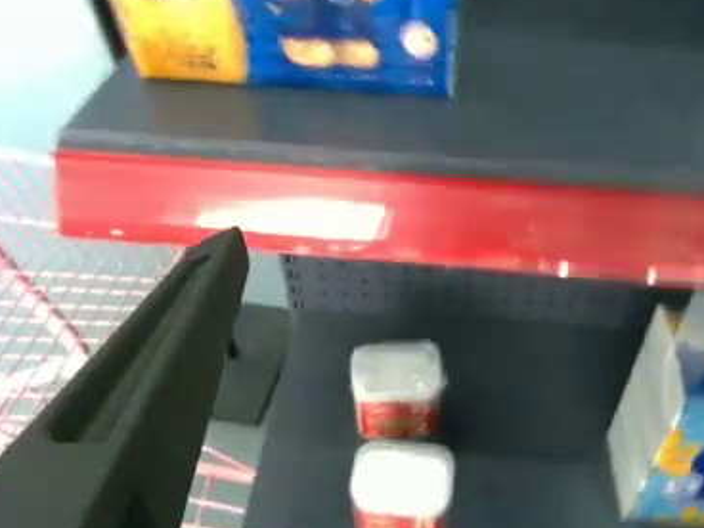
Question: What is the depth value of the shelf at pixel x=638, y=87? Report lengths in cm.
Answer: Roughly 32.3 cm.

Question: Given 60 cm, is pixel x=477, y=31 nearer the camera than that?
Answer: Yes.

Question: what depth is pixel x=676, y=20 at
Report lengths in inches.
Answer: Depth: 15.0 in.

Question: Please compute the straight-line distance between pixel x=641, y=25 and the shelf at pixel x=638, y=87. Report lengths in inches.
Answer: Looks like 3.2 in.

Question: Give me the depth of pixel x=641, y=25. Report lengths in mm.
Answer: 376 mm or so.

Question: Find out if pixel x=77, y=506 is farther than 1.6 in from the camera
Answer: Yes.

